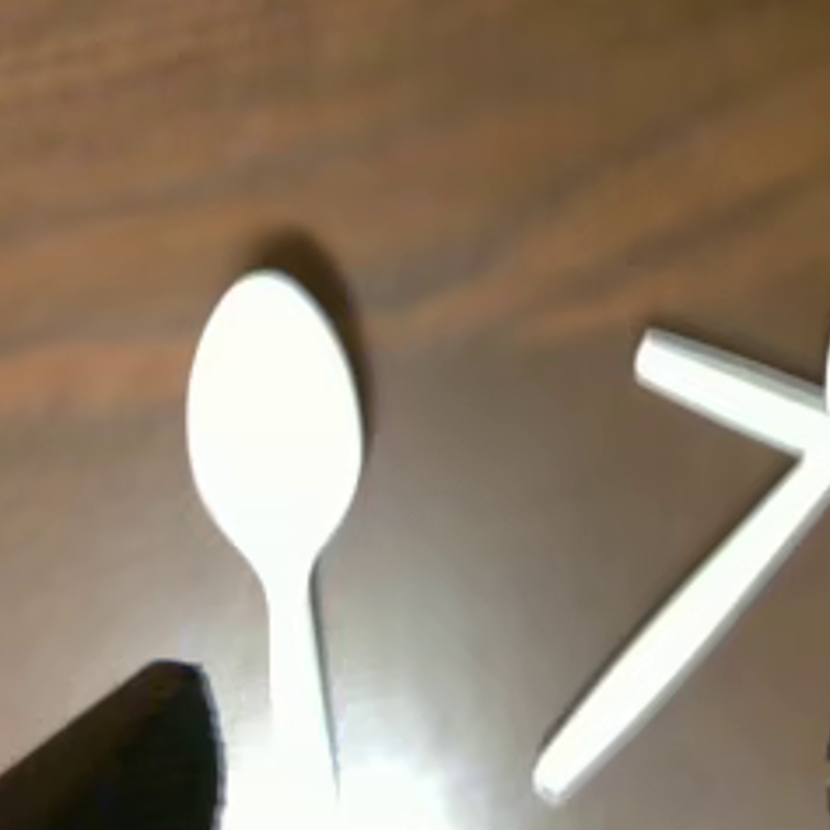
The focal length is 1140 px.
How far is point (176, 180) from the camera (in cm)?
26.0
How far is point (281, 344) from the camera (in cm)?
25.6
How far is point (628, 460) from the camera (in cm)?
26.2
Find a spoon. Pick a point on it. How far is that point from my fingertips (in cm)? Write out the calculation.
Where the fingertips would meet: pixel (502, 748), depth ≈ 9.5 cm
Spoon: pixel (271, 376), depth ≈ 25.7 cm
Ahead = object depth − fingertip depth = 25.7 − 9.5 = 16.2 cm
Right of the fingertips ≈ -5.3 cm
Down from the fingertips ≈ -2.5 cm
Straight-line distance = √(ahead² + right² + down²) = √(16.2² + (-5.3)² + (-2.5)²) = 17.2 cm
